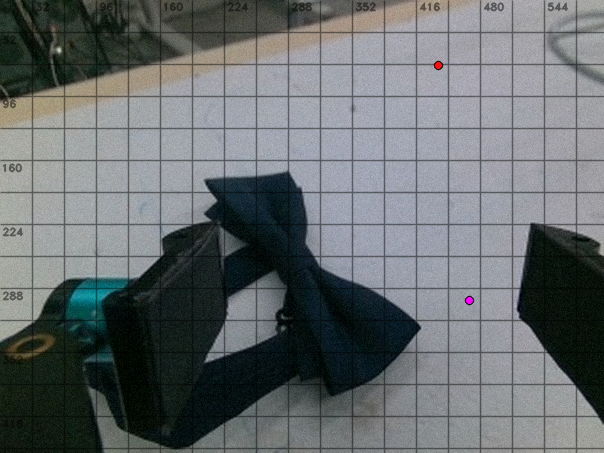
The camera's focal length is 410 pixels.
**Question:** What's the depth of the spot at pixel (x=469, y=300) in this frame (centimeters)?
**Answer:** Roughly 18.5 cm.

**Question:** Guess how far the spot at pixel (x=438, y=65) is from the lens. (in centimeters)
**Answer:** Roughly 31.6 cm.

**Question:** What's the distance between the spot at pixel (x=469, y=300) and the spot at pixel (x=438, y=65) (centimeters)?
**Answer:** Roughly 21.1 cm.

